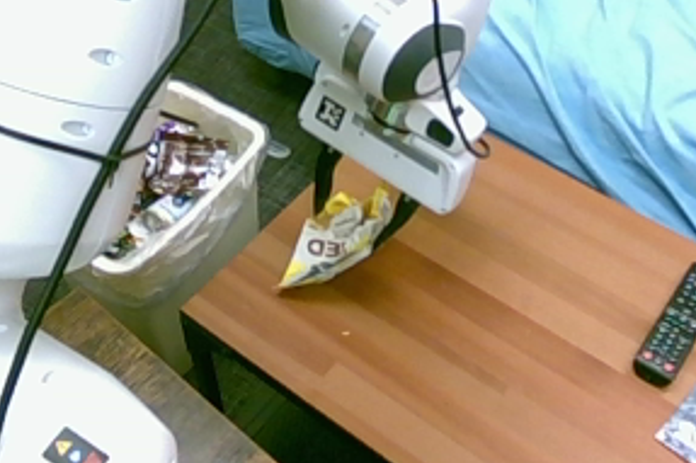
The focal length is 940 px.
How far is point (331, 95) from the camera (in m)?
1.02
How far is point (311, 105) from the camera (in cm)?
103.8
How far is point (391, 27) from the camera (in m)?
0.83
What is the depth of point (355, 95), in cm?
100.3
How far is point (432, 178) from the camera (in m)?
0.98
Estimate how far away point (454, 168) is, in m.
0.96
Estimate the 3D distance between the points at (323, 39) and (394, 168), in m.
0.20
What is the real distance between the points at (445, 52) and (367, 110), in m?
0.17
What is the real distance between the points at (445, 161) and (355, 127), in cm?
11.0
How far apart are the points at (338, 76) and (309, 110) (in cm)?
5.6
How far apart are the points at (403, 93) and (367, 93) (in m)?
0.13
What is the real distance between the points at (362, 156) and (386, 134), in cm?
4.1
